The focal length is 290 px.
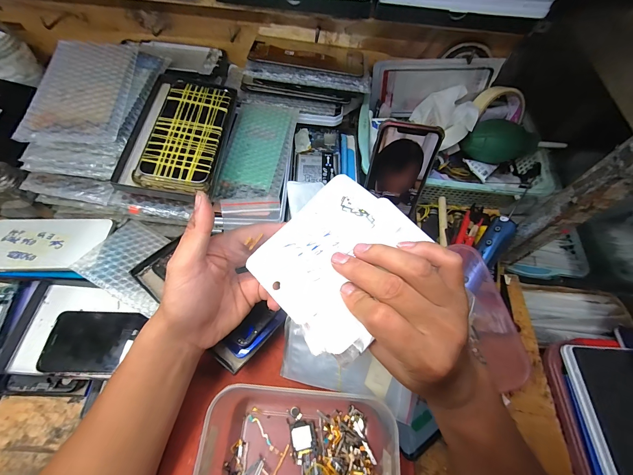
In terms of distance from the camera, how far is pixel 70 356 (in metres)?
0.308

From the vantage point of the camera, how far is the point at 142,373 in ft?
0.779

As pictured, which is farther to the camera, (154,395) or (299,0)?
(299,0)

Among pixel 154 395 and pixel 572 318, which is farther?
pixel 572 318

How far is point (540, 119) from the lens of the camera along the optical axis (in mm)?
658

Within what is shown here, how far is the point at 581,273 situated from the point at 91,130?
758 mm

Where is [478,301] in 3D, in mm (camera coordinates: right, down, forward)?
(202, 80, 356)

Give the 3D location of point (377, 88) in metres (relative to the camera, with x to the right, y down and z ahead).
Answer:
(0.096, -0.235, 0.453)

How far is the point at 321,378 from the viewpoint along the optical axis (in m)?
0.313

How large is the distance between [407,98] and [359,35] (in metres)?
0.124

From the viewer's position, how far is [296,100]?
16.59 inches

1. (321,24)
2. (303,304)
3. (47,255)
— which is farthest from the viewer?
(321,24)

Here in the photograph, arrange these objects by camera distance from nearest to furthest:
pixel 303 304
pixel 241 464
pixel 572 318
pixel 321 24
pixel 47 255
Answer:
pixel 303 304 < pixel 241 464 < pixel 47 255 < pixel 321 24 < pixel 572 318

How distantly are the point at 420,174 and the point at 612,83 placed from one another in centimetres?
20.2

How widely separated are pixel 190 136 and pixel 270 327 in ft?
0.788

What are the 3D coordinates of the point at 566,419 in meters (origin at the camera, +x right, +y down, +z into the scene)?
(0.308, 0.225, 0.353)

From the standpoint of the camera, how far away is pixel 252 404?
12.24 inches

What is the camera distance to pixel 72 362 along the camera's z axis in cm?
30.7

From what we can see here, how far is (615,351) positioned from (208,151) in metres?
0.560

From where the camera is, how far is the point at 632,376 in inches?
13.91

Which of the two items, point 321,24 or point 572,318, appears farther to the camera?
point 572,318

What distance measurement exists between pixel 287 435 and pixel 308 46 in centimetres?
50.8

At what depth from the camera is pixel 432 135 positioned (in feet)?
1.099
